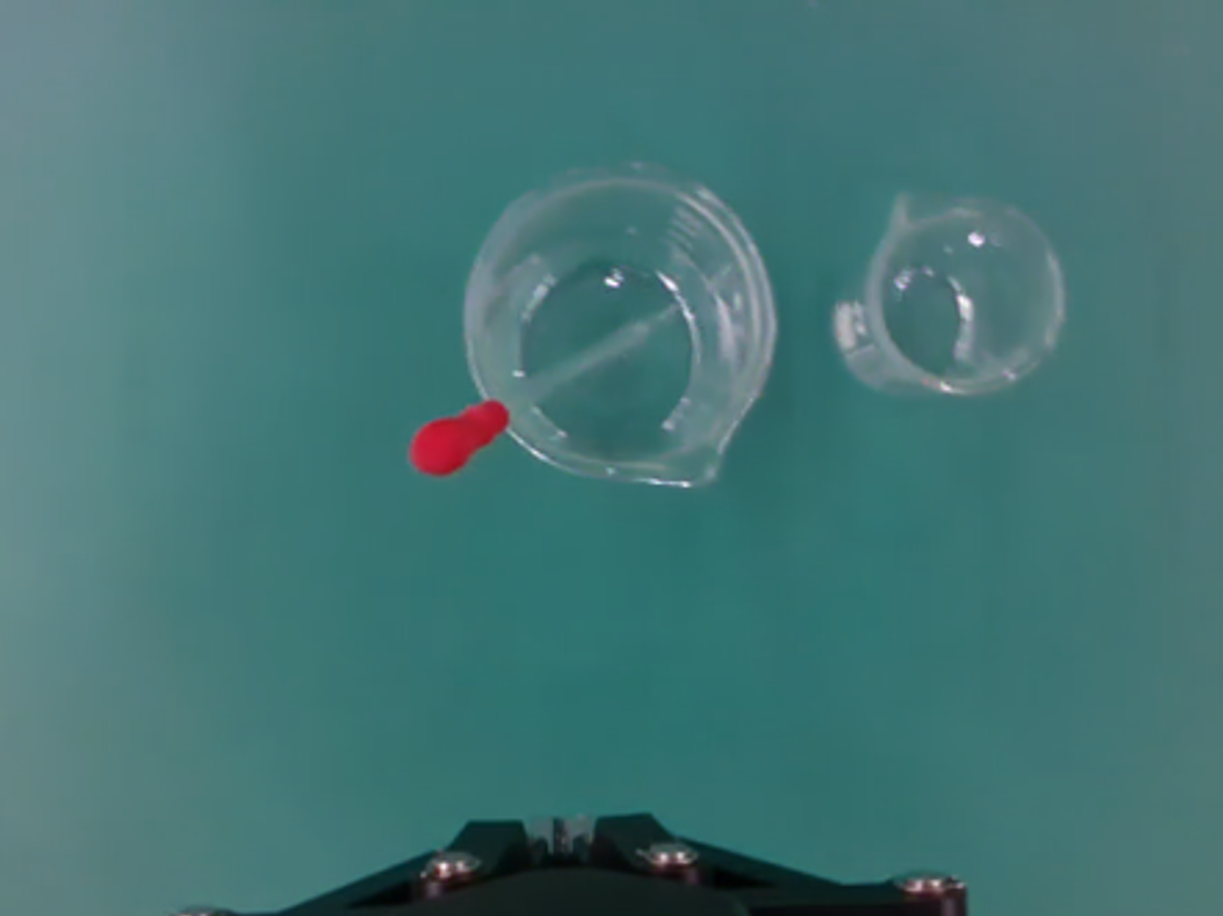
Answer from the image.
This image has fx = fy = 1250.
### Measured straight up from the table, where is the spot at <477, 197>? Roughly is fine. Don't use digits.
zero centimetres

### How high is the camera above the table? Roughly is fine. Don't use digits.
forty-six centimetres

